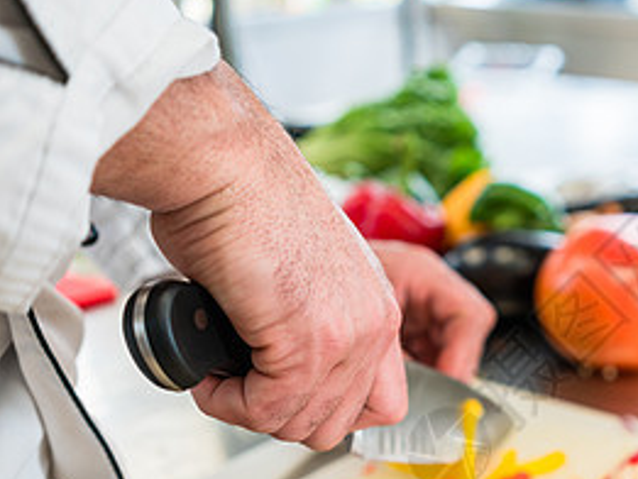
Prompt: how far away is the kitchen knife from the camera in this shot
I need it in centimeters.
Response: 76.4

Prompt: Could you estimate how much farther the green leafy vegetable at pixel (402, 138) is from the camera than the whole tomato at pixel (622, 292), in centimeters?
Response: 41.9

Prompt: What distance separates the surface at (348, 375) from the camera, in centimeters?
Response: 78.8

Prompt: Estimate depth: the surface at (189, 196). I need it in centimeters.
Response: 72.2

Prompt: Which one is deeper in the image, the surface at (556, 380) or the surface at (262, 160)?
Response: surface at (556, 380)

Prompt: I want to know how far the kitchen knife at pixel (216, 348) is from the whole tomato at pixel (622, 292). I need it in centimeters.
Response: 40.7

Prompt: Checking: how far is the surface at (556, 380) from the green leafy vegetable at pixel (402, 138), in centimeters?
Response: 46.7

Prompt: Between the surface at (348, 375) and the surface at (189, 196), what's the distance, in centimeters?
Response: 12.3

